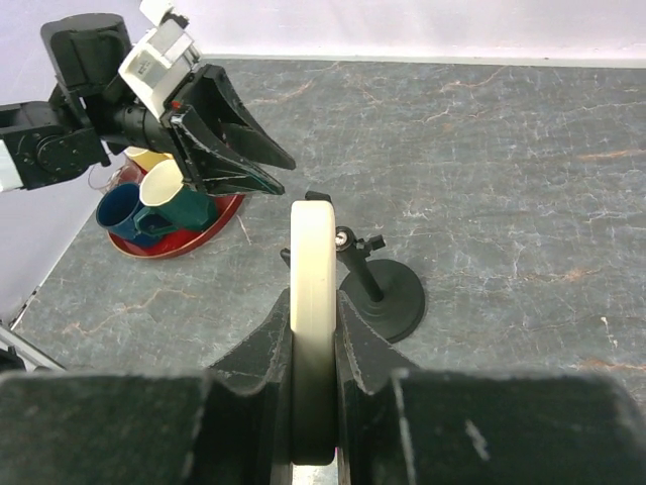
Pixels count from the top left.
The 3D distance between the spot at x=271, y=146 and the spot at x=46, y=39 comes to 21 centimetres.
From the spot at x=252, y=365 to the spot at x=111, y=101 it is 39 centimetres.
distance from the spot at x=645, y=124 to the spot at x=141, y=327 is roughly 76 centimetres
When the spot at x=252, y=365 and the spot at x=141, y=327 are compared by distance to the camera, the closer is the spot at x=252, y=365.
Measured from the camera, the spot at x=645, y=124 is 50 centimetres away.
